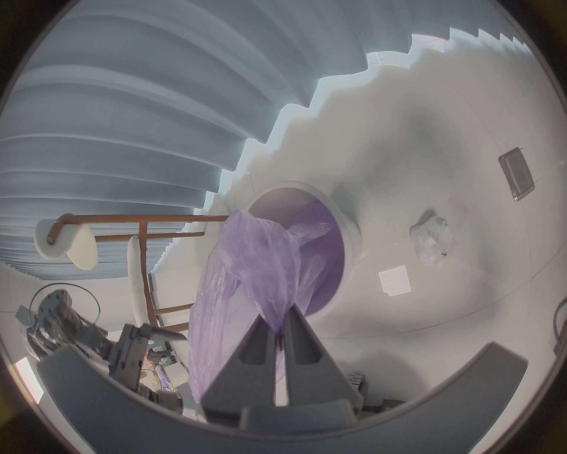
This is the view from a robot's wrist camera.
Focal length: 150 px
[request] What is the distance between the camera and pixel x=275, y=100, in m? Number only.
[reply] 0.45
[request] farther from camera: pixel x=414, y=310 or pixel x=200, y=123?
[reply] pixel x=200, y=123
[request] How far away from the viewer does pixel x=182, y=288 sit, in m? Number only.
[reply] 1.21
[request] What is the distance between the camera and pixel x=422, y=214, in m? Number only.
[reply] 0.28
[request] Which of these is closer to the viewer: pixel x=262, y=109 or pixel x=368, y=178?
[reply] pixel x=368, y=178
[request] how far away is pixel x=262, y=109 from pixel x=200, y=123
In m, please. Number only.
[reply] 0.22
